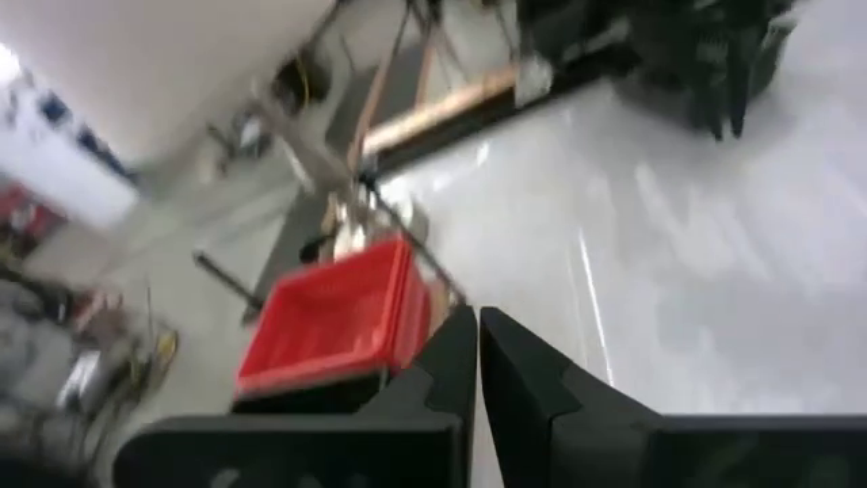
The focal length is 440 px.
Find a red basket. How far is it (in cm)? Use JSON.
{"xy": [344, 323], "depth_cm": 42.7}
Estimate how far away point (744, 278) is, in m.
0.311
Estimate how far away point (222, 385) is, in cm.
202.9
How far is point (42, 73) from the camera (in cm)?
30.4
